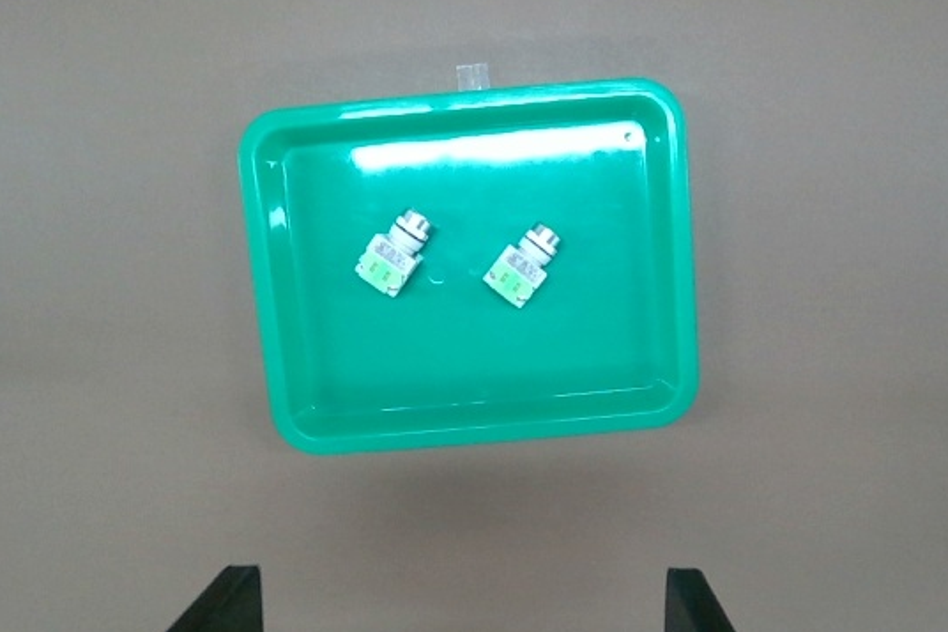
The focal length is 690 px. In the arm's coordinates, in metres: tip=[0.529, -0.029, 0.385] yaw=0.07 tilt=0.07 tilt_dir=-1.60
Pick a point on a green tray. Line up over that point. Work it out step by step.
Green tray: pixel (469, 423)
Going straight down, the gripper lands at: (500, 326)
Error right in the image ≈ -0.026 m
Error up in the image ≈ -0.073 m
Image right, in the arm's axes = (cos(yaw), sin(yaw)) = (cos(0.07), sin(0.07)) = (0.998, 0.070)
Image up, in the arm's axes = (-sin(yaw), cos(yaw)) = (-0.070, 0.998)
Move = error right × image right + error up × image up = -0.026 × (0.998, 0.070) + (-0.073) × (-0.070, 0.998) = (-0.021, -0.075) m
New position = tip + move = (0.529, -0.029) + (-0.021, -0.075) = (0.508, -0.104) m
Distance to move = √((-0.021)² + (-0.075)²) = 0.078 m
Already lined up (within 0.02 m)? 0.078 ≥ 0.02, so no
